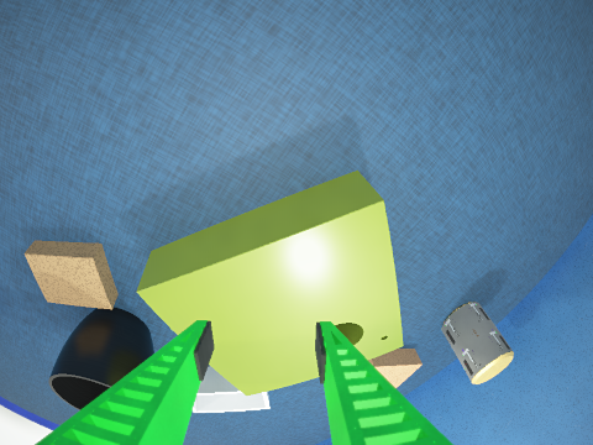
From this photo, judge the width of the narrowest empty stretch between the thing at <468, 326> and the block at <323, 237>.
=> roughly 11.9 cm
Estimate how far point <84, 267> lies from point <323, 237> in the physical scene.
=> roughly 21.6 cm
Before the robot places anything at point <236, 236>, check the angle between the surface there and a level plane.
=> roughly 90 degrees
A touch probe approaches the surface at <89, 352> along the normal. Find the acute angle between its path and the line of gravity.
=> roughly 87 degrees
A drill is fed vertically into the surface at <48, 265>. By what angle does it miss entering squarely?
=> roughly 0 degrees
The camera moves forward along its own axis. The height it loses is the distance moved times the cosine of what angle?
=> roughly 33 degrees
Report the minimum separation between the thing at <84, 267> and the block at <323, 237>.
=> roughly 5.1 cm
